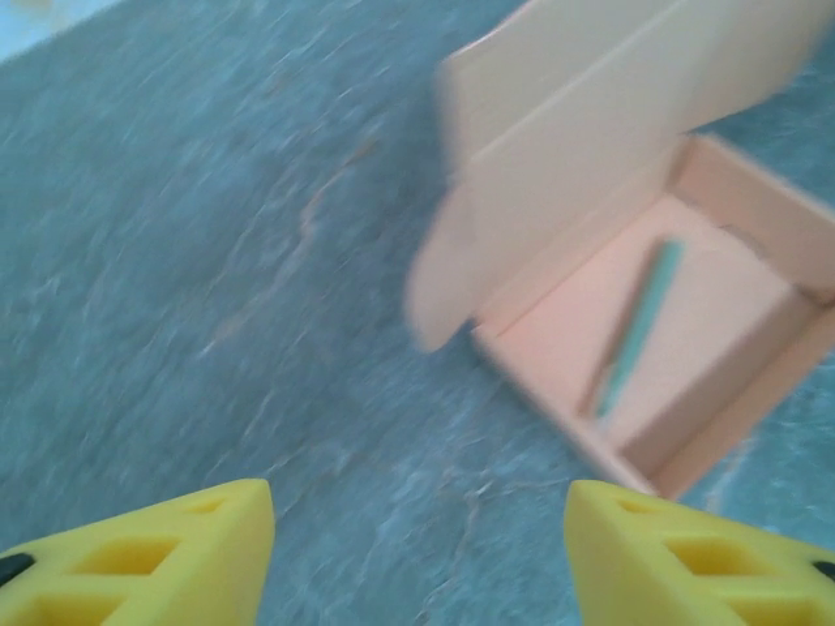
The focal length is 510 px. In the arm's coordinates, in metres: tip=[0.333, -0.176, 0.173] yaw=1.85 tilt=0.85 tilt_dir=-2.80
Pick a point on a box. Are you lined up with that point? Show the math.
Box: pixel (574, 339)
Where the gripper would land if lowered straight down: (447, 518)
Offset right in the image ≈ 0.068 m
Offset up in the image ≈ 0.086 m
Image right, in the arm's axes = (cos(yaw), sin(yaw)) = (cos(1.85), sin(1.85)) = (-0.276, 0.961)
Image up, in the arm's axes = (-sin(yaw), cos(yaw)) = (-0.961, -0.276)
Move = offset right × image right + offset up × image up = 0.068 × (-0.276, 0.961) + 0.086 × (-0.961, -0.276) = (-0.101, 0.042) m
New position = tip + move = (0.333, -0.176) + (-0.101, 0.042) = (0.232, -0.134) m
Length of the move = √((-0.101)² + 0.042²) = 0.109 m
Lined up (within 0.02 m)? 0.109 ≥ 0.02, so no
